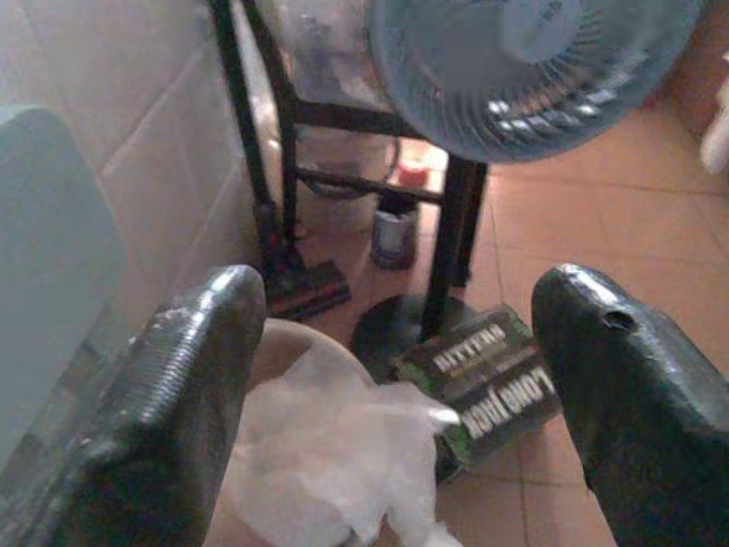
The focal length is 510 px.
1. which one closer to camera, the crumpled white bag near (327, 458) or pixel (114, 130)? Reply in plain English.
The crumpled white bag near (327, 458) is the nearer one.
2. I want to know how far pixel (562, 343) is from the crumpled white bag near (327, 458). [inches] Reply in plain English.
Roughly 13.0 inches.
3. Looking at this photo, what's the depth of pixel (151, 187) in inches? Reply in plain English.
24.2 inches from the camera.
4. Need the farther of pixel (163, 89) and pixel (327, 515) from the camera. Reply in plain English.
Pixel (163, 89) is the farther one.
